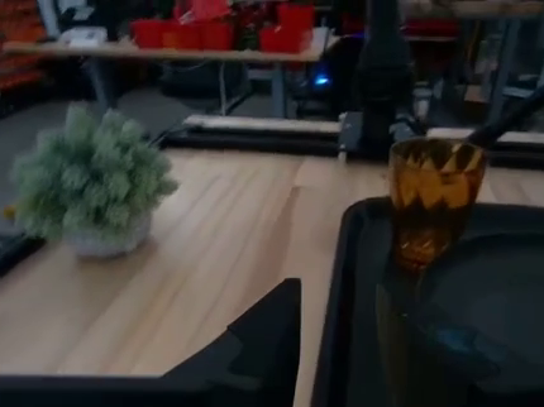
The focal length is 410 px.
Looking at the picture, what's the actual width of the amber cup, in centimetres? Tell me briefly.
Something like 7.2 centimetres.

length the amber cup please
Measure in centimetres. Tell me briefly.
Roughly 11.6 centimetres.

